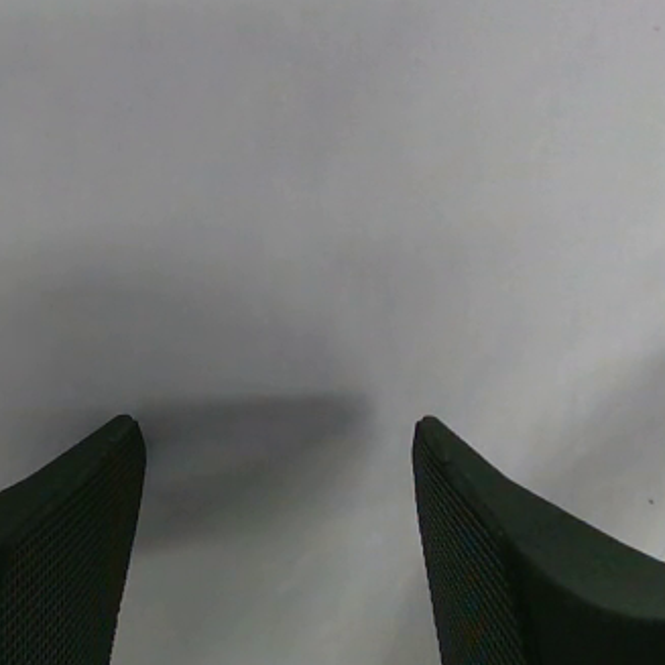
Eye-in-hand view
**Question:** Tell me how much farther the gripper must advance to line up with the white cloth at (281, 151). I need it in centimeters. Tell me briefly.
**Answer:** 4.0 cm or so.

**Question:** Side offset from my fingertips to the white cloth at (281, 151), in centimeters? Answer in a sentence.
**Answer:** It's 0.2 cm right.

